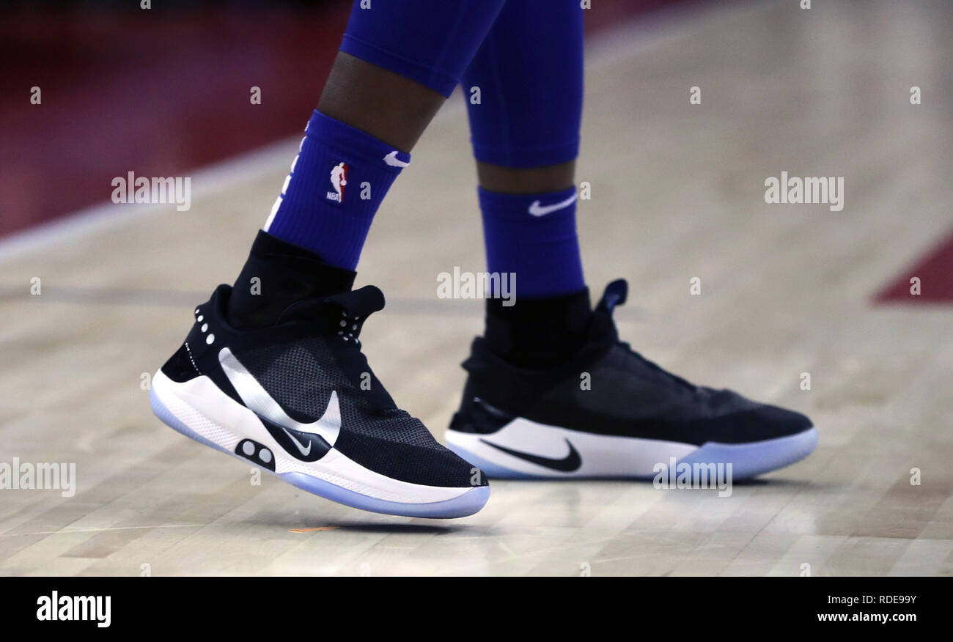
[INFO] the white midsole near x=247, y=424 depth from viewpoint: 1.71 m.
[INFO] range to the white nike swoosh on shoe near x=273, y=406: 1.71 m.
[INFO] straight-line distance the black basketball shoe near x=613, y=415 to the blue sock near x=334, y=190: 0.39 m.
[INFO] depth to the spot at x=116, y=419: 2.16 m.
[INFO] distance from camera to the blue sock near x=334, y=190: 1.70 m.
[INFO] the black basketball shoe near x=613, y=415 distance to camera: 1.92 m.
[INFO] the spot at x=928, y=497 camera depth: 1.84 m.
